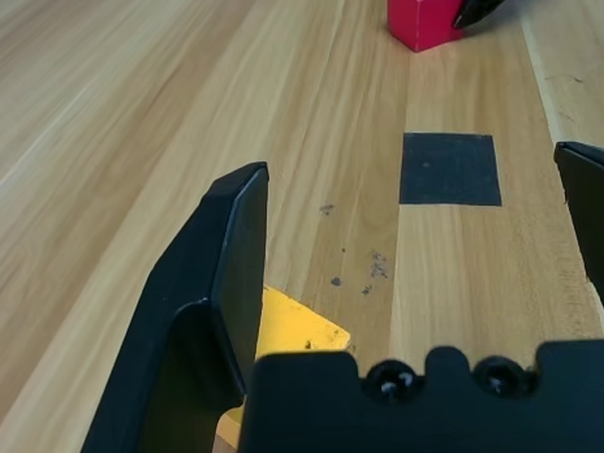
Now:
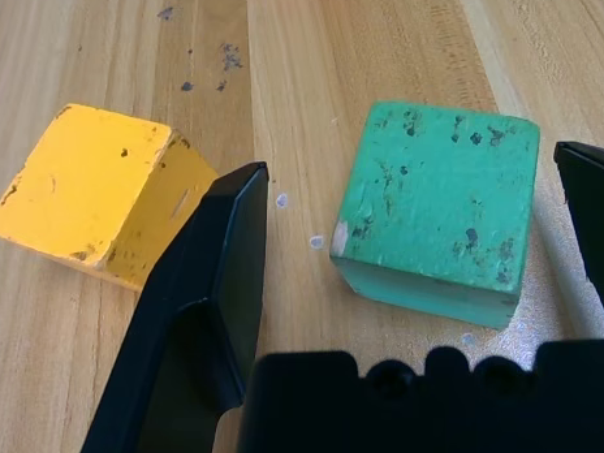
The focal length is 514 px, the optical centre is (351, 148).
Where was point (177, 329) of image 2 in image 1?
on the gripper
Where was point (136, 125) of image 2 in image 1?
[320, 324]
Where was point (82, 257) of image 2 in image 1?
hidden
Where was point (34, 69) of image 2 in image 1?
hidden
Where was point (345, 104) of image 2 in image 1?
[476, 341]
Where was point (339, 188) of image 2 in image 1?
hidden
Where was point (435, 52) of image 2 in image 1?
[562, 315]
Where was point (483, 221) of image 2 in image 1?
out of view
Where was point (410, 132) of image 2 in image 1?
hidden
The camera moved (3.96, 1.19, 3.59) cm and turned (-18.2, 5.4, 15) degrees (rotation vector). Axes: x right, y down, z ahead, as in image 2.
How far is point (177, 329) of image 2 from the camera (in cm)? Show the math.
Same point in image 1: it moves with the camera, so can't triangulate
Estimated depth: about 7.4 cm
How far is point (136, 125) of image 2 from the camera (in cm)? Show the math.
Same point in image 1: (320, 324)
Lens distortion: small
Corrected for the turn = (320, 324) rotated by (18.2, -5.4, -15) degrees = (298, 165)
Disparity in x = 298 - 136 = 162 px
Pixels from centre = 298 - 351 = -53 px
Depth = (focal length * move right - pixels from centre * move ahead) / disparity = (514 * 3.96 - (-53) * 3.59) / 162 = (2035.44 - (-190.27)) / 162 = 2225.71 / 162 = 13.7 cm
